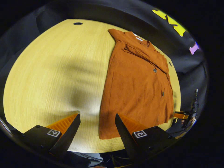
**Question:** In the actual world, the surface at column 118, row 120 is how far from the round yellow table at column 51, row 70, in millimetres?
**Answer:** The distance is about 205 mm.

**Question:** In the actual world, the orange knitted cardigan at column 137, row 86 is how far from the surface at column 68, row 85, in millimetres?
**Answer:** The distance is about 191 mm.

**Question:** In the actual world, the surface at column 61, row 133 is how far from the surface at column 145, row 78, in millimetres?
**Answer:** The distance is about 276 mm.

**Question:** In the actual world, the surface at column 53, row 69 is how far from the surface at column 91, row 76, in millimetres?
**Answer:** The distance is about 104 mm.

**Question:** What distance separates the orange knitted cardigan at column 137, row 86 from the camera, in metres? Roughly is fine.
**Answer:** Depth: 0.22 m.

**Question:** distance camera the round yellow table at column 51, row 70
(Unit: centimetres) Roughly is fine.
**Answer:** It's about 14 cm away.

